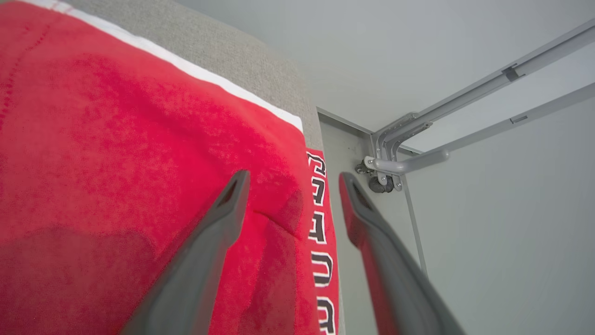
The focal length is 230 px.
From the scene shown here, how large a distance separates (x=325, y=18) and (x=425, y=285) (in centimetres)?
54.7

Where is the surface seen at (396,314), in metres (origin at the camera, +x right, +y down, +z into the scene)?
(0.023, 0.035, 0.052)

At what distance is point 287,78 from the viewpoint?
0.277 m

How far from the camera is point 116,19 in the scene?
16.9 centimetres

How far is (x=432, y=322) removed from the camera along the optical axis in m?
0.049

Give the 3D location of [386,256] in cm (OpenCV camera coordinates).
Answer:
(2.5, 2.6, 6.3)

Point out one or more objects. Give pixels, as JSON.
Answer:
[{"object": "bracket", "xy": [388, 148]}, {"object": "garment", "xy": [140, 163]}]

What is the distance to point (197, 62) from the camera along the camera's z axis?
0.658 ft

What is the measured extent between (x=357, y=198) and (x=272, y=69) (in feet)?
0.743

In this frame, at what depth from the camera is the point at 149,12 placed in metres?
0.190

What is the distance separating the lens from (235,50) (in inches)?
9.36

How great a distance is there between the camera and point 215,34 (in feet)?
0.754

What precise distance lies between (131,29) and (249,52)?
11.2 centimetres

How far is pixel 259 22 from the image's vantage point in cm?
50.0
